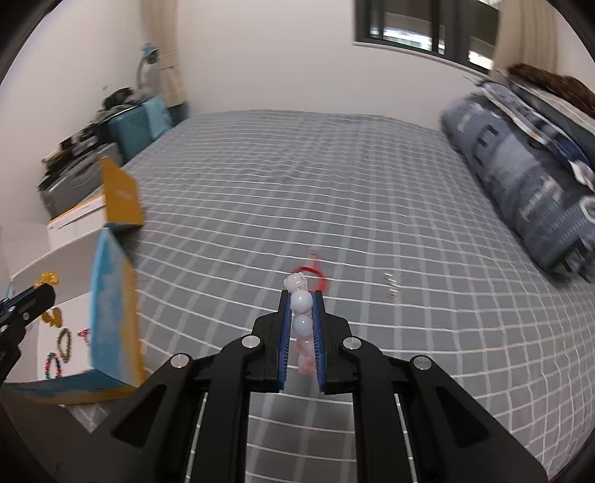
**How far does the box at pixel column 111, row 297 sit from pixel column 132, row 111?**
1.093 m

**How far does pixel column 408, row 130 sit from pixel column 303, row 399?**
1.041 m

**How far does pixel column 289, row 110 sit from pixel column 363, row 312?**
1.047 m

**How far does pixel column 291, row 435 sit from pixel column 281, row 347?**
0.202 m

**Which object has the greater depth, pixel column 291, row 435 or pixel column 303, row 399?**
pixel column 303, row 399

